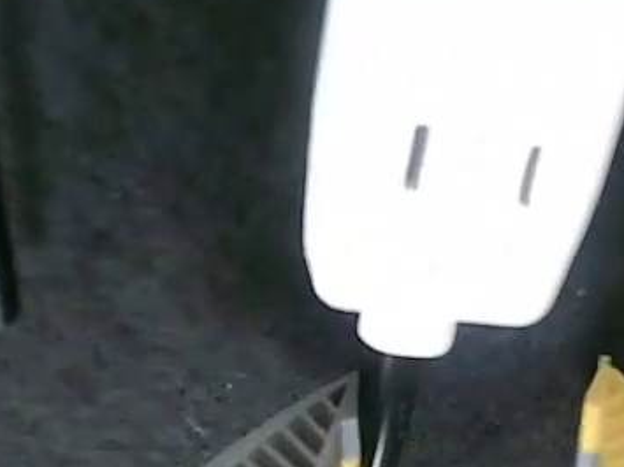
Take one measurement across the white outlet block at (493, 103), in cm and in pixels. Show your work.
Physical size: about 3.2 cm
Endpoints: (314, 78), (622, 122)
Size in pixels = sqrt((622 - 314)^2 + (122 - 78)^2) = 311 px
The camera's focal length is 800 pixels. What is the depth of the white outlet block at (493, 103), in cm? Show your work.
Distance = focal length * physical size / size in pixels = 800 * 3.2 / 311 = 8.2 cm
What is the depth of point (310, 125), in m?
0.099
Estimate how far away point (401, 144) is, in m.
0.082
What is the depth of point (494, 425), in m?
0.126
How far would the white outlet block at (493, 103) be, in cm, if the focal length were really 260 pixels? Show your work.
Distance = focal length * physical size / size in pixels = 260 * 3.2 / 311 = 2.7 cm
